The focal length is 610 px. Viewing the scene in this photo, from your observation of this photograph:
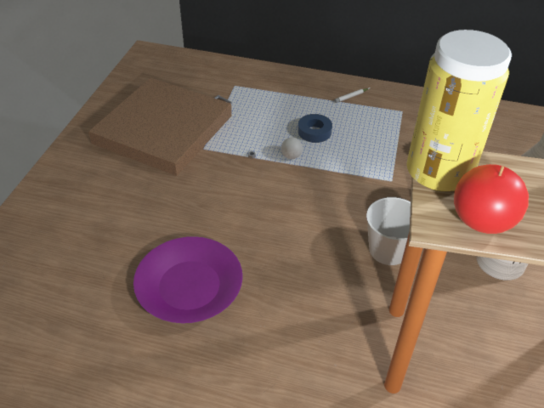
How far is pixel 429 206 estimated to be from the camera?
2.057 feet

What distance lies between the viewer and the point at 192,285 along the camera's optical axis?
92.4 centimetres

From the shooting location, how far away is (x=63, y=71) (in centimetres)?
270.6

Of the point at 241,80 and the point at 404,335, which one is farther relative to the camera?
the point at 241,80

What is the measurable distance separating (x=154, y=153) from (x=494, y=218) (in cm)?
67.9

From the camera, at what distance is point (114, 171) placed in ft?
3.62

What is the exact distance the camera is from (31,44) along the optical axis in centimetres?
285.9

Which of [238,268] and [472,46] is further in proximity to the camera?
[238,268]

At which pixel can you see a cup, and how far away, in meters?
(389, 224), 0.987 meters

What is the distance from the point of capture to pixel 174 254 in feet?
3.13

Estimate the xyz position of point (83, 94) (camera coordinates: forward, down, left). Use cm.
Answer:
(258.9, -46.1, 79.5)

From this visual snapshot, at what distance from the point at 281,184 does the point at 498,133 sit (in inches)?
17.73

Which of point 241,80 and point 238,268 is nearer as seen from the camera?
point 238,268

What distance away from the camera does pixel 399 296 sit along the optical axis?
85.9 cm

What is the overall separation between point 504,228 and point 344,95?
28.87 inches

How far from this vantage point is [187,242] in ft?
3.16

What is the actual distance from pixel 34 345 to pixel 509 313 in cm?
68.2

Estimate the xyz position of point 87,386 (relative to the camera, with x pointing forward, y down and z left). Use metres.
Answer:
(0.810, 0.241, 0.244)
